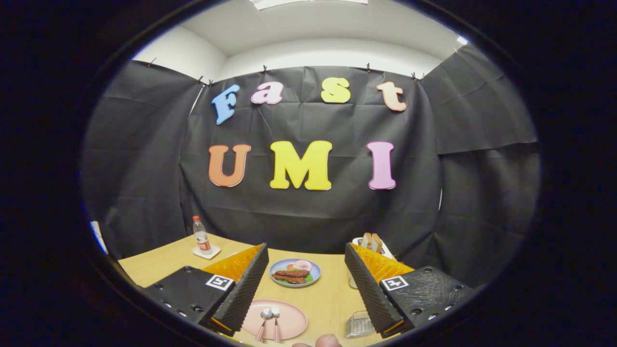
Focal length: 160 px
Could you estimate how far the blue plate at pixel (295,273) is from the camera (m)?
About 0.479 m.
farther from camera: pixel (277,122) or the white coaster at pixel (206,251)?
Pixel (277,122).
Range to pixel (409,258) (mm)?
About 727 mm.
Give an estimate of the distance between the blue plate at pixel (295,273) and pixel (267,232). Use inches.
About 15.6 in.
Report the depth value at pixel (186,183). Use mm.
About 833 mm.
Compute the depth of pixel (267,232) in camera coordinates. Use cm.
About 81.9 cm.
